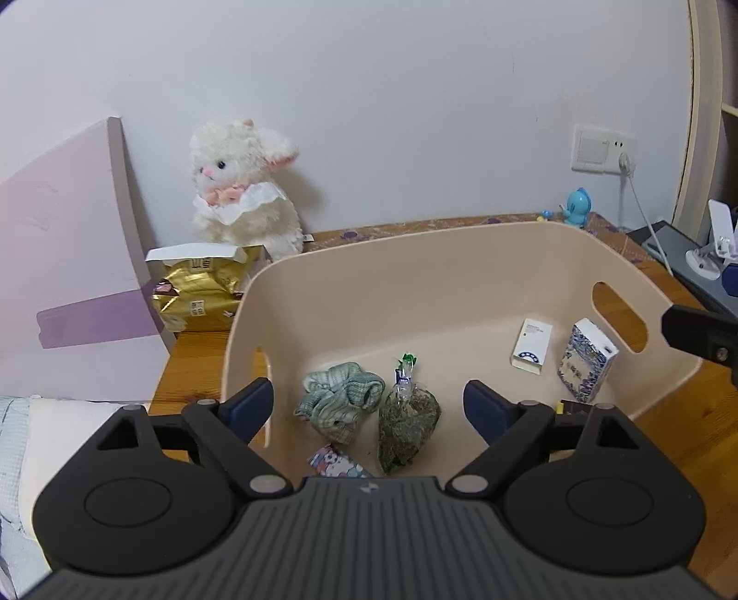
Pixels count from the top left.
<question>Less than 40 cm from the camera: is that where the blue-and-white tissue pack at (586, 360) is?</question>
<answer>Yes</answer>
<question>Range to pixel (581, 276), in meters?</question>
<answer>0.288 m</answer>
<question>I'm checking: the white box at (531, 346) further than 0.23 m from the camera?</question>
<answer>Yes</answer>
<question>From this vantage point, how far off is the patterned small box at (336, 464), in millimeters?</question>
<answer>232 mm</answer>
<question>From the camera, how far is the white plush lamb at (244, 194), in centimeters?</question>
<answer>41.0 cm</answer>
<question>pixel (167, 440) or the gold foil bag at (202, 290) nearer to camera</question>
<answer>Pixel (167, 440)</answer>
